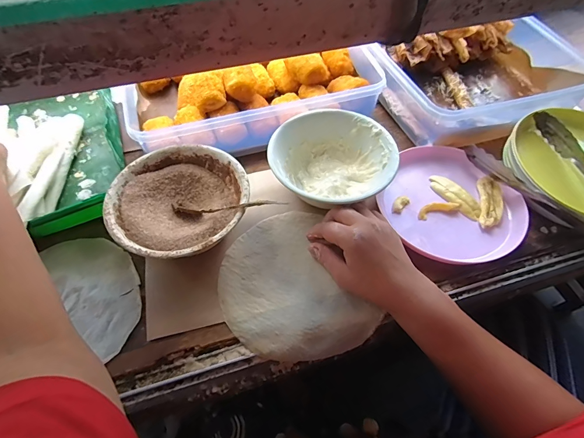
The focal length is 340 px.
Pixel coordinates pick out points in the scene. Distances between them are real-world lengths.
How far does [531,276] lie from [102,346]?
480 mm

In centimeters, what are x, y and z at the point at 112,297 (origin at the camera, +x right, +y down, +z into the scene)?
(-19.6, 8.6, 37.1)

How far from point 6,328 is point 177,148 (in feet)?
0.84

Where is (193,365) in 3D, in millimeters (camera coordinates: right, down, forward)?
(-98, 146, 338)

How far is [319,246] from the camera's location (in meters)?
0.39

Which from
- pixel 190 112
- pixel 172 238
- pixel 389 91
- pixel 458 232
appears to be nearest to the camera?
pixel 172 238

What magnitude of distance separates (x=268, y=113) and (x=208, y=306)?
29.2cm

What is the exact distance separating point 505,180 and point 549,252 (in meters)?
0.10

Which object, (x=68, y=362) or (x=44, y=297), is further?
(x=44, y=297)

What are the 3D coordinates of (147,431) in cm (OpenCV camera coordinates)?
(-28.3, 41.8, 66.7)

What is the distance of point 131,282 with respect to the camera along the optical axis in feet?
1.25

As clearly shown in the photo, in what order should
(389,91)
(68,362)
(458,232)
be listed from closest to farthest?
(68,362), (458,232), (389,91)

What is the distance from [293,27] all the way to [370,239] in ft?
0.85

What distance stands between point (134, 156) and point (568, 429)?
1.935 feet

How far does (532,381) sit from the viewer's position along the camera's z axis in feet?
1.09

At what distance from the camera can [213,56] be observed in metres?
0.11

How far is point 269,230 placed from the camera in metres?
0.42

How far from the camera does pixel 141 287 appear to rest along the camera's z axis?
0.38m

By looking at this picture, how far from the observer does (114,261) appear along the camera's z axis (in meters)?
0.40

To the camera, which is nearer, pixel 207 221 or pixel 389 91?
pixel 207 221

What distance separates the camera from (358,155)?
1.560 ft

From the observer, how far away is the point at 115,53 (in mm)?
101
